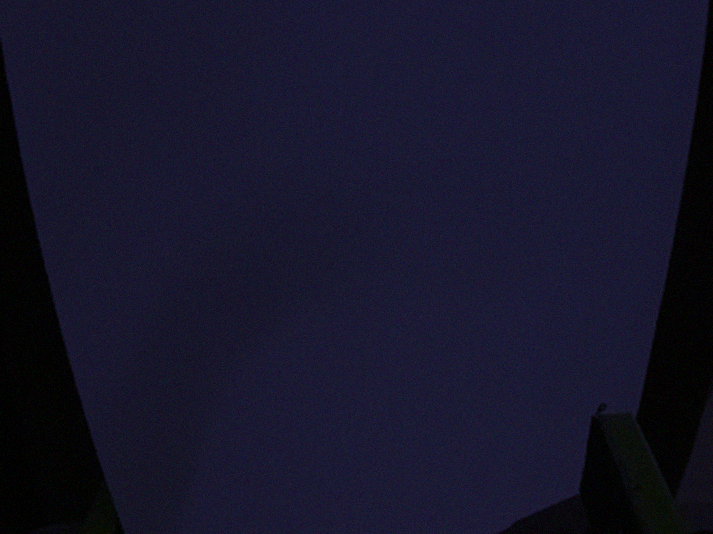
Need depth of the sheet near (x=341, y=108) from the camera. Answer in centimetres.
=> Approximately 20.1 cm
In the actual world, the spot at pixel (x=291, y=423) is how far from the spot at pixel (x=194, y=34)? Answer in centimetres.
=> Approximately 12.6 cm
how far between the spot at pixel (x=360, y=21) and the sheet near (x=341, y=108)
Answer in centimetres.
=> Approximately 2.4 cm
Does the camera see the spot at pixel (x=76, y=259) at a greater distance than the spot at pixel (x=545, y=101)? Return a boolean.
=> False
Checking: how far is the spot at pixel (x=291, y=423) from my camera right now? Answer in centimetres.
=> Approximately 23.8 cm
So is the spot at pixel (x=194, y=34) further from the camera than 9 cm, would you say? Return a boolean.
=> True
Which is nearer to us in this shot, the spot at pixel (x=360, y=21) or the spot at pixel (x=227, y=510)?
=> The spot at pixel (x=360, y=21)
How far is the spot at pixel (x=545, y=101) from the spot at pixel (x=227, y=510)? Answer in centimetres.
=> Approximately 16.9 cm
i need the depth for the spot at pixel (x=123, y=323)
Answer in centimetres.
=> Approximately 19.6 cm
